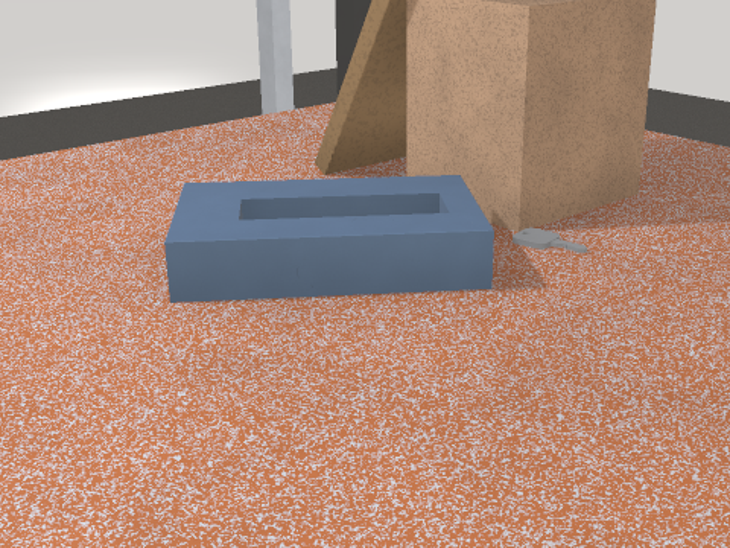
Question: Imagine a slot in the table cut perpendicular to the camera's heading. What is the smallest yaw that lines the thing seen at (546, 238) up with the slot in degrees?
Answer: 40

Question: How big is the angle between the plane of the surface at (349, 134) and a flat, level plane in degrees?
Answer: 61

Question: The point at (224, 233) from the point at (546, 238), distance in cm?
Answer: 17.7

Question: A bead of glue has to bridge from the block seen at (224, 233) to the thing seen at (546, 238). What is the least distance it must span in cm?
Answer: 2.4

